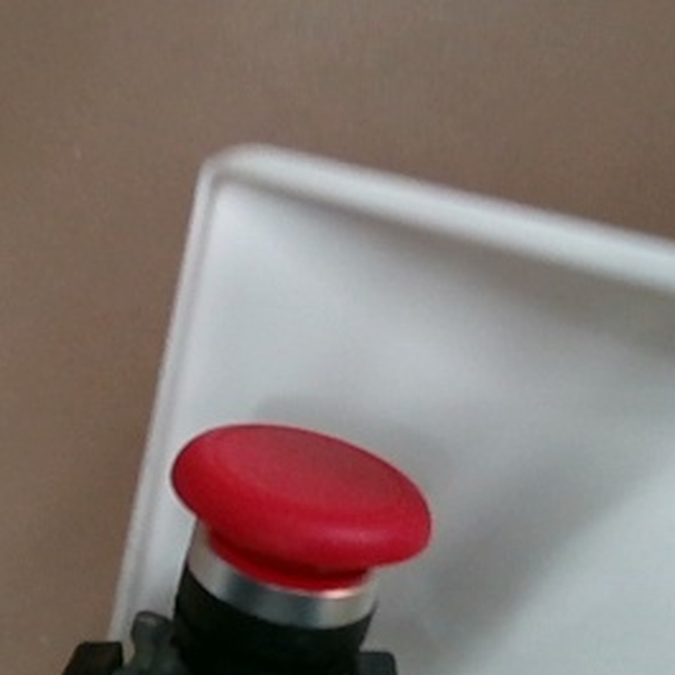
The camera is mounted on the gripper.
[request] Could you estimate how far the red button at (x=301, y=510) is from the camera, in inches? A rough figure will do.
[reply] 5in
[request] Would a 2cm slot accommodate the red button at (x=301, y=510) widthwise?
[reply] no
